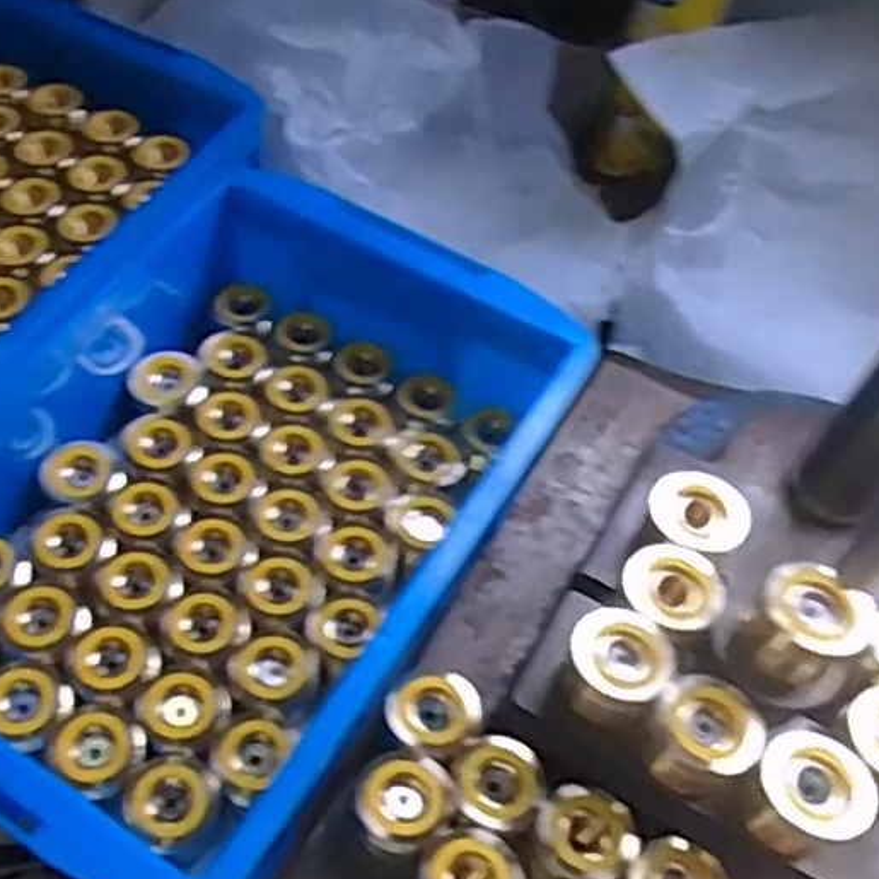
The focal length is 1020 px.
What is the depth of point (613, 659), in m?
0.416
